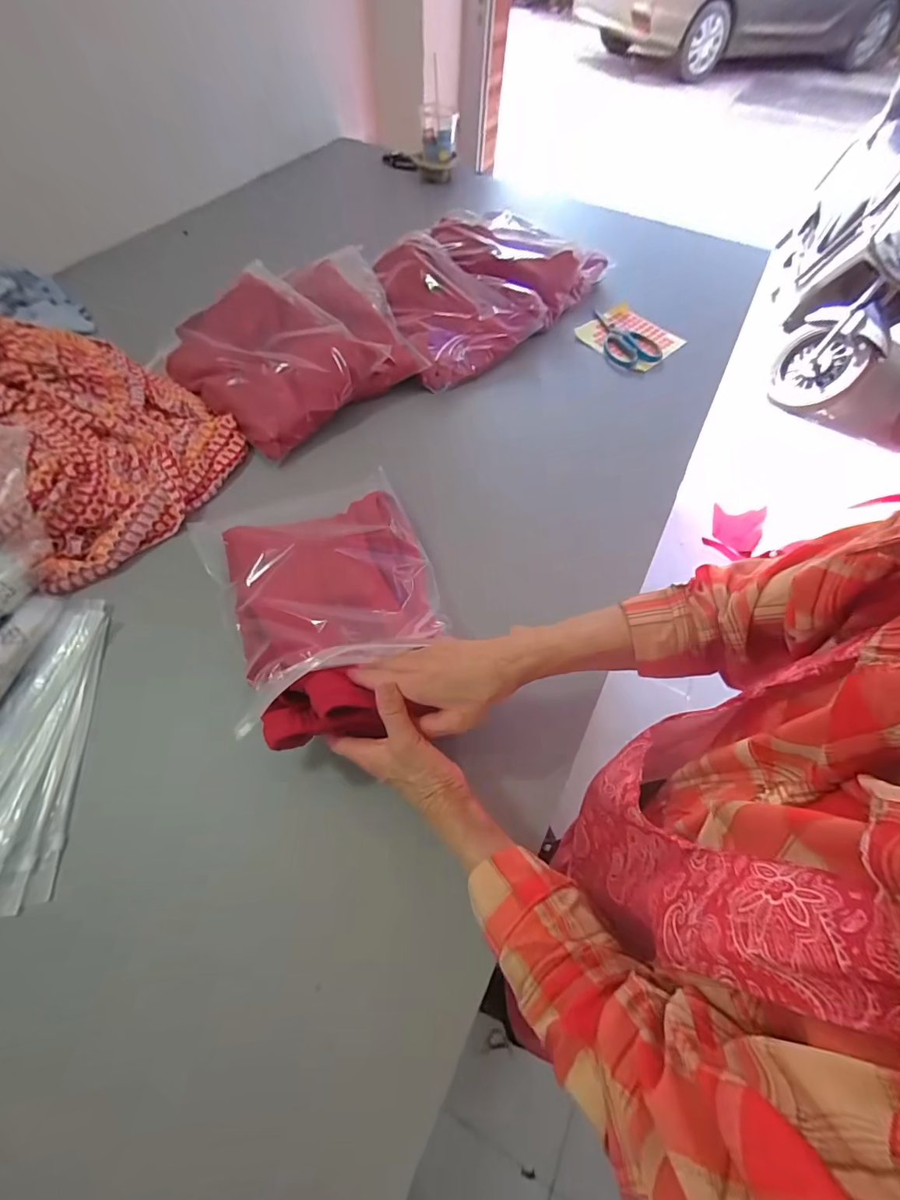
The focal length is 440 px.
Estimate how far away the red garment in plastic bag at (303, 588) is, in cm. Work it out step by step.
Opposite edges: (235, 625), (433, 572)
Real span ≈ 21.7 cm
Span in pixels = √((433 - 235)² + (625 - 572)²) = 205 px
Depth = focal length · real span / span in pixels = 440 · 21.7 / 205 = 46.6 cm
